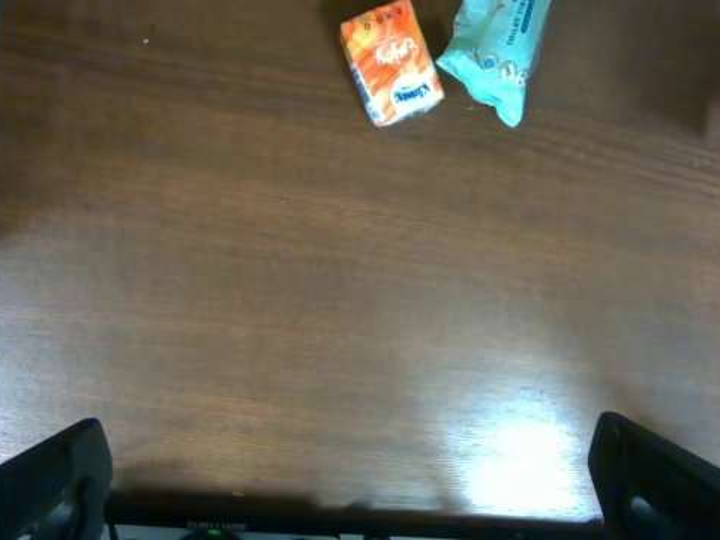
The z-distance from the camera to pixel 303,101 is 0.365 metres.
The z-distance from the camera to pixel 528,99 is 0.394 metres.
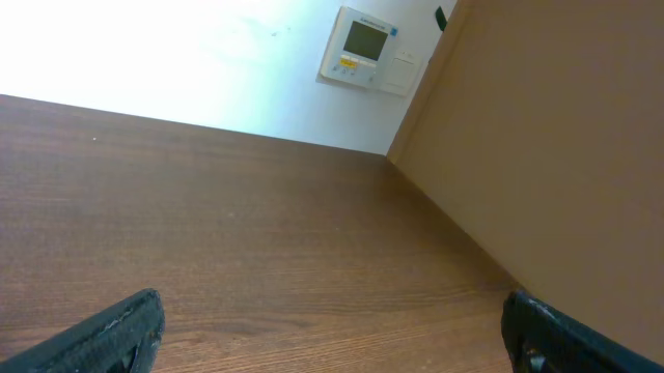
The z-distance from the camera to pixel 322,218 is 0.479 metres.
The z-distance from the camera to pixel 114,310 is 0.078 metres.
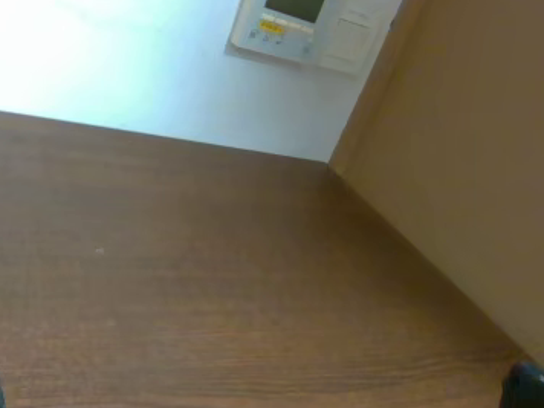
The z-distance from the camera to pixel 453,106 is 0.644 metres.
The z-distance from the camera to pixel 534,68 is 0.563 metres.
